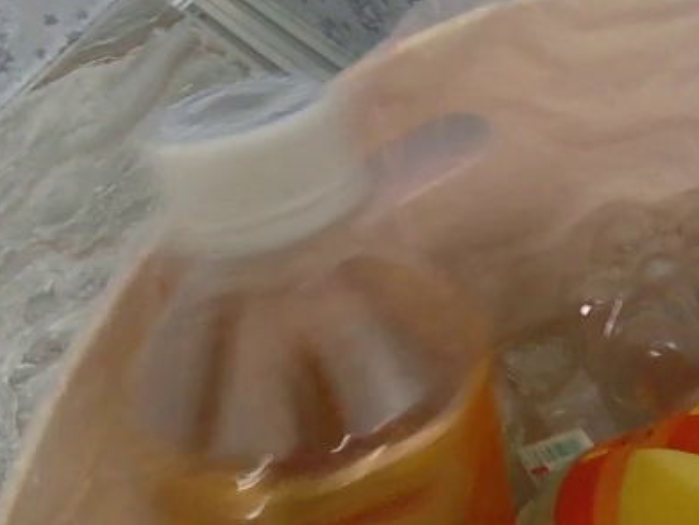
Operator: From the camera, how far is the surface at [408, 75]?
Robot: 14.7 cm
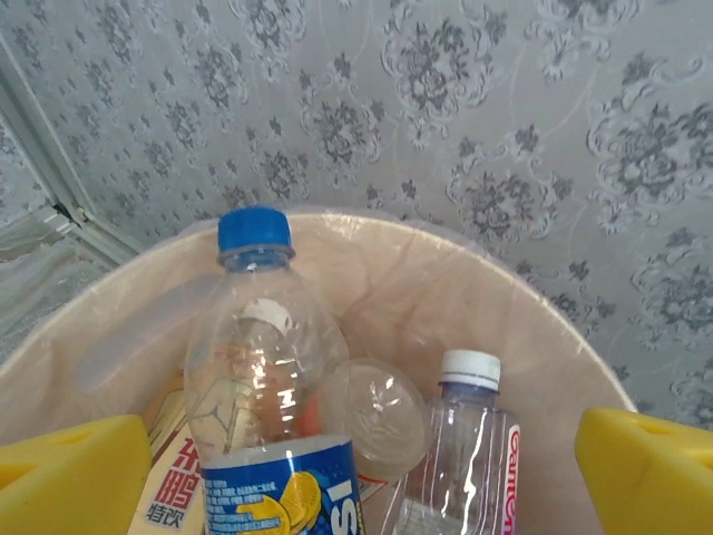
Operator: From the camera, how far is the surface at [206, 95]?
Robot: 34.7 cm
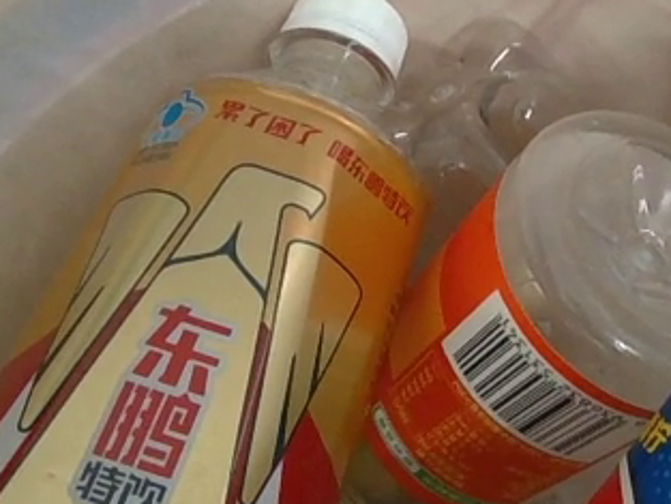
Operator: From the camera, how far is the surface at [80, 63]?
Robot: 17.9 cm
